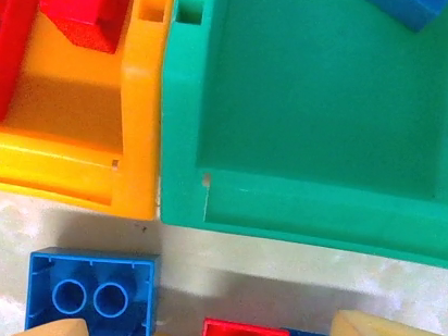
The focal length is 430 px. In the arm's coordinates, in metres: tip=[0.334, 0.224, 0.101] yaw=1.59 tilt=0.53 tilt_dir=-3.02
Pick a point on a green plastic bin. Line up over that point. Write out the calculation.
Green plastic bin: at (328, 124)
Where the gripper would land: (220, 275)
Gap right in the picture ≈ 0.048 m
Gap up in the picture ≈ 0.062 m
Picture right, in the arm's axes = (cos(yaw), sin(yaw)) = (cos(1.59), sin(1.59)) = (-0.019, 1.000)
Picture up, in the arm's axes = (-sin(yaw), cos(yaw)) = (-1.000, -0.019)
Move = gap right × picture right + gap up × picture up = 0.048 × (-0.019, 1.000) + 0.062 × (-1.000, -0.019) = (-0.063, 0.047) m
Goal = tip + move = (0.334, 0.224) + (-0.063, 0.047) = (0.271, 0.271) m
Length of the move = √((-0.063)² + 0.047²) = 0.079 m
Lined up already (within 0.02 m)? 0.079 ≥ 0.02, so no
